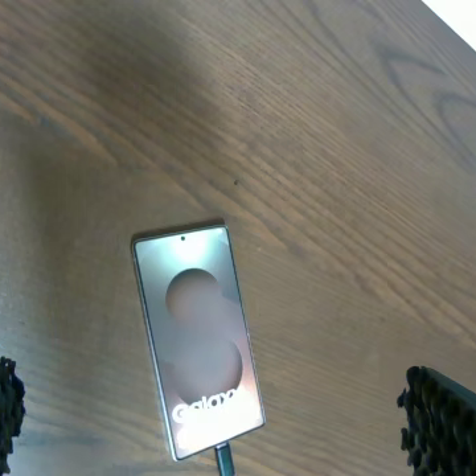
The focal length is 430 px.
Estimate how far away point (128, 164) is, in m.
0.323
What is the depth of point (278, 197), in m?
0.380
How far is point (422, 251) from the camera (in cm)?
45.6
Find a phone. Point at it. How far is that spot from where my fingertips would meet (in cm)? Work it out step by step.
Where the fingertips would meet: pixel (217, 390), depth ≈ 9.5 cm
Phone: pixel (210, 398), depth ≈ 32.3 cm
Ahead = object depth - fingertip depth = 32.3 - 9.5 = 22.8 cm
Right of the fingertips ≈ -0.7 cm
Down from the fingertips ≈ 8.7 cm
Distance = √(ahead² + right² + down²) = √(22.8² + (-0.7)² + 8.7²) = 24.4 cm
